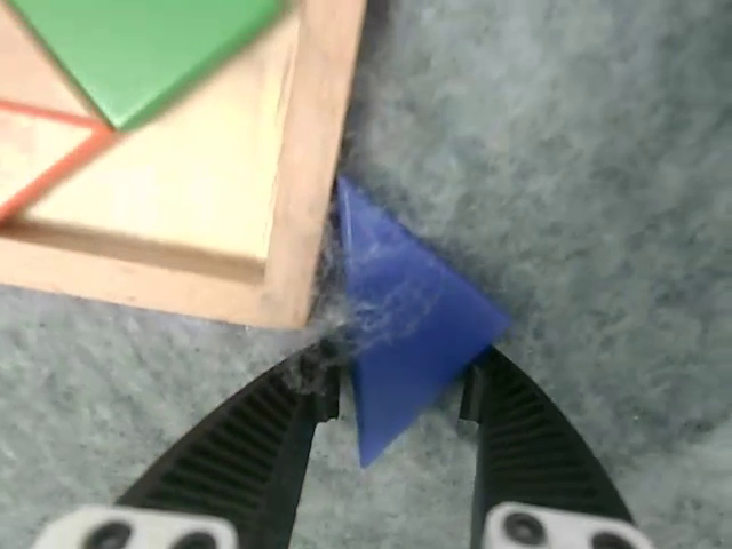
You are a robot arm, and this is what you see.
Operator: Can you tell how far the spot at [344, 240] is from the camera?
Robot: 0.101 meters
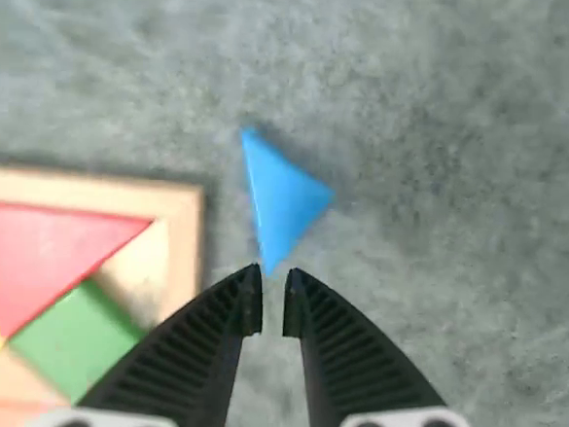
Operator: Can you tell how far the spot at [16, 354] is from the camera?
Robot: 0.153 meters
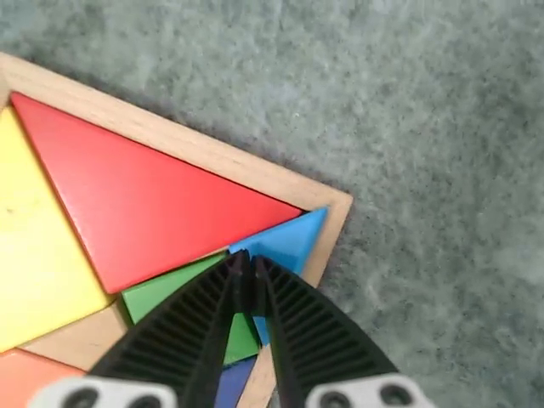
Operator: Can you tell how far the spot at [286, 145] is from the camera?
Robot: 0.134 meters
